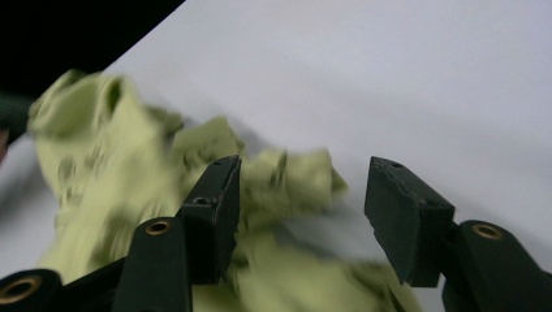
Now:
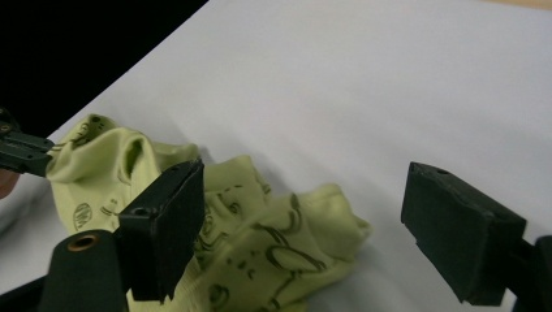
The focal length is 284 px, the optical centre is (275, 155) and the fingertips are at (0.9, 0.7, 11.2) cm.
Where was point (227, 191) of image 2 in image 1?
[205, 148]
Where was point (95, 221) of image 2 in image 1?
[79, 174]
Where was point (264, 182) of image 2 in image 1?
[239, 140]
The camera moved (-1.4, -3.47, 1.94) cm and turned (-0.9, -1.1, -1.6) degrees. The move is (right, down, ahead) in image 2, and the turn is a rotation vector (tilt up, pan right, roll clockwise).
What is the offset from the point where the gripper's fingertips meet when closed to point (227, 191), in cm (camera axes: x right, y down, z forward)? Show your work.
In image 1: (205, 148)
Lens distortion: small
Without the rotation = (205, 148) rotated by (0.9, 1.1, 1.6) degrees = (211, 142)
Disparity in y = 142 - 191 = -49 px
Pixels from centre = 142 - 155 = -13 px
Depth = (focal length * move down - pixels from centre * move ahead) / disparity = (284 * (-3.47) - (-13) * 1.94) / (-49) = (-985.48 - (-25.22)) / (-49) = -960.26 / (-49) = 19.6 cm
Right of the camera = (x - centre x) * depth / focal length = (227 - 275) * 19.6 / 284 = -3.3 cm
Down from the camera = (y - centre y) * depth / focal length = (191 - 155) * 19.6 / 284 = 2.5 cm
Offset = (right, down, depth) - fingertips = (-3.3, 2.5, 19.6) - (0.9, 0.7, 11.2) = (-4.2, 1.8, 8.4) cm
Between the fingers? no
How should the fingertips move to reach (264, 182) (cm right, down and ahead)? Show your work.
In image 1: (239, 140)
Lens distortion: small
Without the rotation = (239, 140) rotated by (0.9, 1.1, 1.6) degrees = (245, 135)
Disparity in y = 135 - 182 = -47 px
Pixels from centre = 135 - 155 = -20 px
Depth = (focal length * move down - pixels from centre * move ahead) / disparity = (284 * (-3.47) - (-20) * 1.94) / (-47) = (-985.48 - (-38.8)) / (-47) = -946.68 / (-47) = 20.1 cm
Right of the camera = (x - centre x) * depth / focal length = (264 - 275) * 20.1 / 284 = -0.8 cm
Down from the camera = (y - centre y) * depth / focal length = (182 - 155) * 20.1 / 284 = 1.9 cm
Offset = (right, down, depth) - fingertips = (-0.8, 1.9, 20.1) - (0.9, 0.7, 11.2) = (-1.7, 1.2, 8.9) cm
Between the fingers? no
